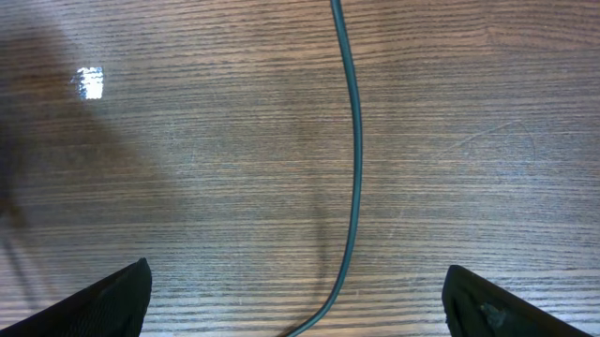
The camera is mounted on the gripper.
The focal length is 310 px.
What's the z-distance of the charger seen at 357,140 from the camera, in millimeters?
165 mm
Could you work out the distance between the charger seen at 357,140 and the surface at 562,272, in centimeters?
13.5 cm
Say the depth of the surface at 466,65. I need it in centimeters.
16.0 cm
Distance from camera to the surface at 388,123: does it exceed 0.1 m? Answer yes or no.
Yes
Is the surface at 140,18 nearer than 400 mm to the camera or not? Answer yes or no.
Yes
